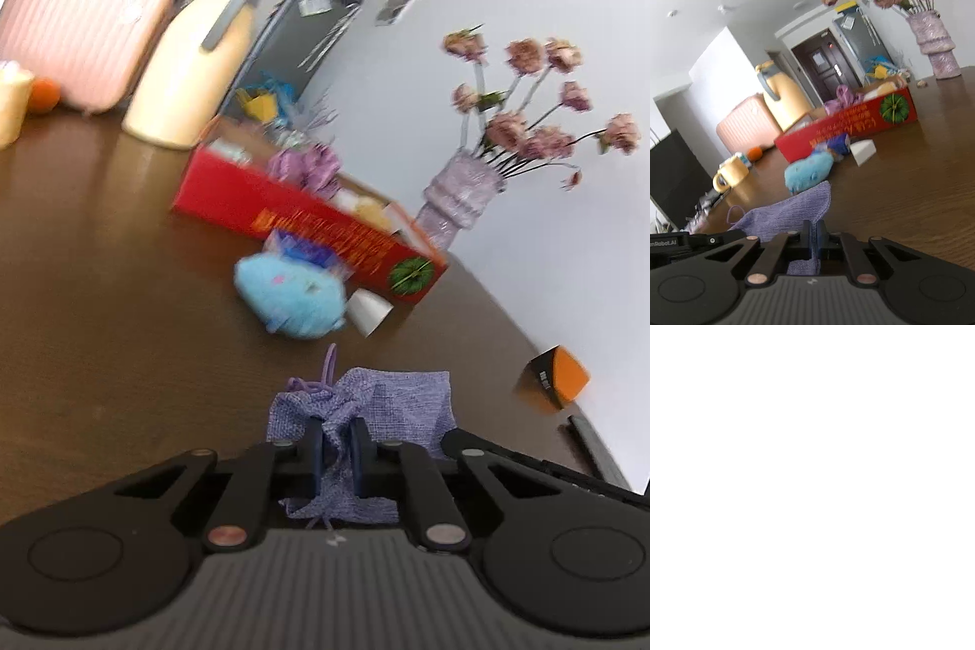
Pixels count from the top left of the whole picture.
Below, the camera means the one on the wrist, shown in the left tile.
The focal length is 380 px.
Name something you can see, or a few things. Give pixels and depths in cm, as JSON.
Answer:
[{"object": "white wedge-shaped block", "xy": [368, 310], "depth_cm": 35.5}, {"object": "blue plush toy", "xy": [289, 298], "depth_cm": 26.9}, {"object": "brown table", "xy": [66, 326], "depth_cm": 17.7}, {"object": "red box", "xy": [311, 226], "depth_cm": 38.3}]

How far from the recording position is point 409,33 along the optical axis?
5.016 feet

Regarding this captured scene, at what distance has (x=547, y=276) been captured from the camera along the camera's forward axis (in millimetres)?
739

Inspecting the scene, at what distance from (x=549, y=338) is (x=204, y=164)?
737 mm

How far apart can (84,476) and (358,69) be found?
2.461m

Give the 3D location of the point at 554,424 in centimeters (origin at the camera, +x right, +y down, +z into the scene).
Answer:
(33.0, 14.3, 45.3)

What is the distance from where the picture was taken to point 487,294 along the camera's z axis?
0.825 metres

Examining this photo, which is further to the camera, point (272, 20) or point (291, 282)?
point (272, 20)

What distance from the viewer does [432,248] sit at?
1.594ft

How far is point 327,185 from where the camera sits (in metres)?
0.511

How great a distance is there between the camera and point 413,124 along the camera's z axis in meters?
1.342

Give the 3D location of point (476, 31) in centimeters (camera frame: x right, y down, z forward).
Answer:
(60.6, -121.5, 108.7)

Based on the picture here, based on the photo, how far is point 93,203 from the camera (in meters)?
0.278

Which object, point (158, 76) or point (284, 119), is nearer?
point (158, 76)

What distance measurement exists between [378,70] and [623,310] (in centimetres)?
181.7

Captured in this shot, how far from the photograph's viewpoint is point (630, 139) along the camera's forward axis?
1.488ft

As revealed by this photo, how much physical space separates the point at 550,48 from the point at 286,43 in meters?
2.698

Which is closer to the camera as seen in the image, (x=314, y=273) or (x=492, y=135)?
(x=314, y=273)
